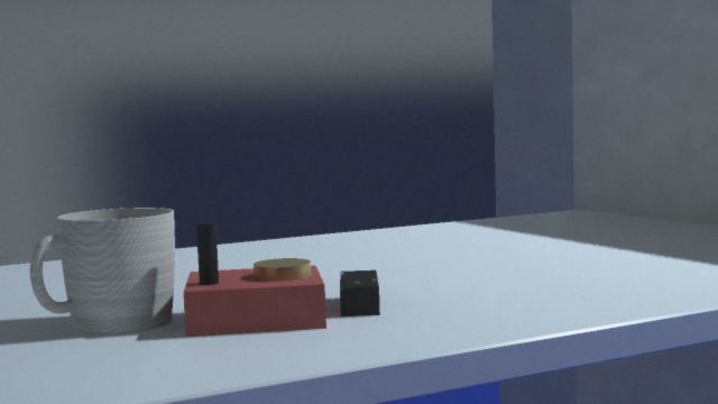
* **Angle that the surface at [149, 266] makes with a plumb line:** 3 deg
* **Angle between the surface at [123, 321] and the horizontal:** 82 deg
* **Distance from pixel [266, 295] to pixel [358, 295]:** 9.1 cm
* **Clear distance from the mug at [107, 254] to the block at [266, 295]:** 1.2 cm
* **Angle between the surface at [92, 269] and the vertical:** 3 deg
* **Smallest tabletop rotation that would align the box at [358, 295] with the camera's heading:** 0 deg
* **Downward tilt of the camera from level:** 6 deg
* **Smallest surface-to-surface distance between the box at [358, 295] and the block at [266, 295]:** 1.6 cm
